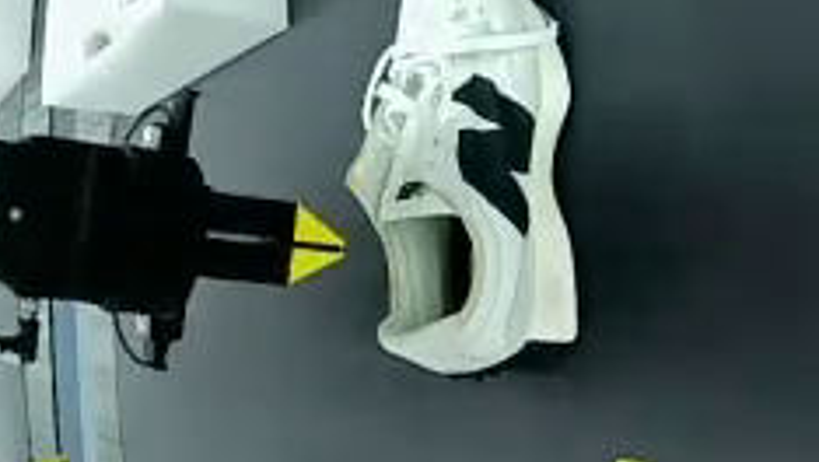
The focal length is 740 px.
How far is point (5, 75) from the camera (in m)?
1.58
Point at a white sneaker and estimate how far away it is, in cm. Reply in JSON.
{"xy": [477, 204], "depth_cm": 41.7}
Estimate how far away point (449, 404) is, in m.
0.53
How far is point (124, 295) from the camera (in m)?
0.31
